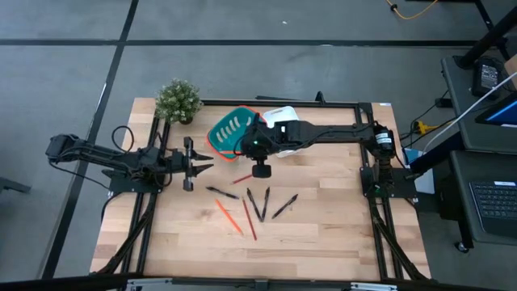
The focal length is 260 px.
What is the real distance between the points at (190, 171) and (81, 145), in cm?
33.4
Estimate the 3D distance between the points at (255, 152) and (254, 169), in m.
0.061
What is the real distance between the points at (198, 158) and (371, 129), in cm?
54.2
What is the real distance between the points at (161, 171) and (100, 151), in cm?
19.4
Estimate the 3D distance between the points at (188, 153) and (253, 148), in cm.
24.4
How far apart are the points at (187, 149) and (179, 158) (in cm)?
8.7
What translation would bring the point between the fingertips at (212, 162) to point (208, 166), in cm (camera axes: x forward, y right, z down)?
-1.2, -1.1, 1.3
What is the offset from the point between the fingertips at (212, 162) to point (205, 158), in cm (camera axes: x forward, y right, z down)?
-0.1, -2.4, -1.1
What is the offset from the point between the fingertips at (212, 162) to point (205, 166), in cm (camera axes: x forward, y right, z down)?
-1.4, -2.2, 1.5
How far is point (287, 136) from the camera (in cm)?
69.4
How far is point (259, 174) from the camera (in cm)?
80.9
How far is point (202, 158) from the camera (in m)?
0.867
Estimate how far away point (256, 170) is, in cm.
81.1
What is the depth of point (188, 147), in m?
0.889
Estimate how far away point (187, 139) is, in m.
0.872
